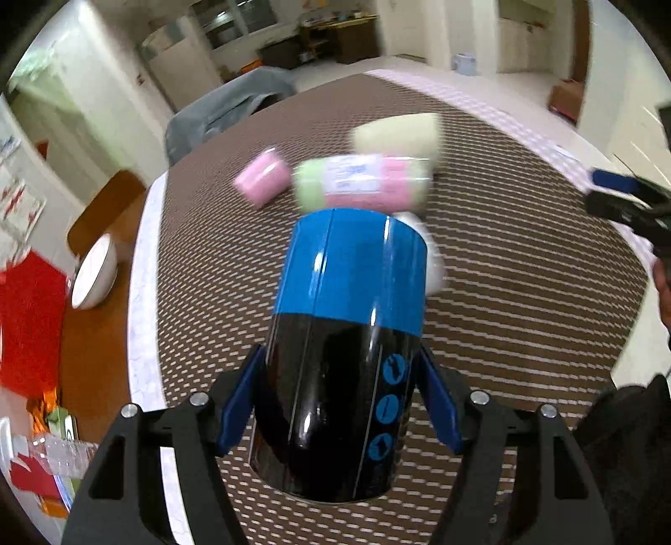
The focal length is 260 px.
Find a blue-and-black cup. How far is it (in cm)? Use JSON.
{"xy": [344, 336], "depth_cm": 8.2}
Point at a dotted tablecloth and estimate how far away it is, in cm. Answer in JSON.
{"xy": [524, 294], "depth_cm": 19.4}
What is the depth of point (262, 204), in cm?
31.4
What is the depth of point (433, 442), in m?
0.16
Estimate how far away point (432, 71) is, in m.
2.06
